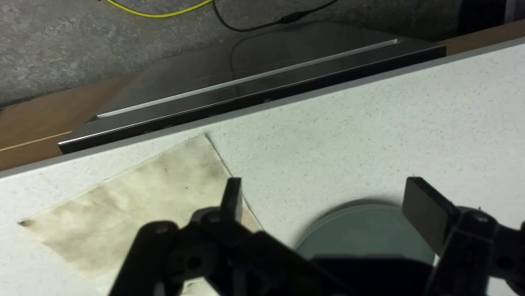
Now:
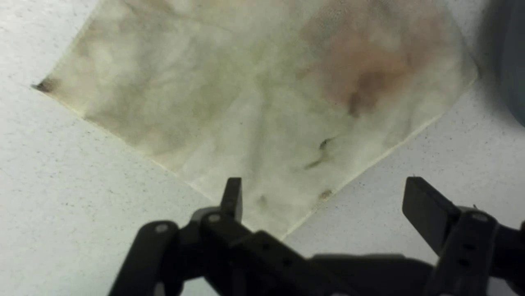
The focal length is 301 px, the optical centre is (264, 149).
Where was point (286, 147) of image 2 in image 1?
hidden
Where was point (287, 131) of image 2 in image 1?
hidden
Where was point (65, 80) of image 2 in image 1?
[39, 222]
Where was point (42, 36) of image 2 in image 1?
[35, 200]
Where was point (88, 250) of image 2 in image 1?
out of view
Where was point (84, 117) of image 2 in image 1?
[42, 242]
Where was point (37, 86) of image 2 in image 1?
[20, 223]
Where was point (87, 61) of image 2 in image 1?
[57, 217]
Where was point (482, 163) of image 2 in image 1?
out of view
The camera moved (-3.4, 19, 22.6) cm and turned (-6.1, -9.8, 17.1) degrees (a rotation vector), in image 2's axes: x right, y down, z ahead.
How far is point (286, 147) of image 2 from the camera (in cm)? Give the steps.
Match in image 1: hidden, so can't triangulate
Estimated depth ~ 31.0 cm
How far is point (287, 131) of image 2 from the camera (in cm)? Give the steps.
Match in image 1: hidden, so can't triangulate
Estimated depth ~ 30.1 cm
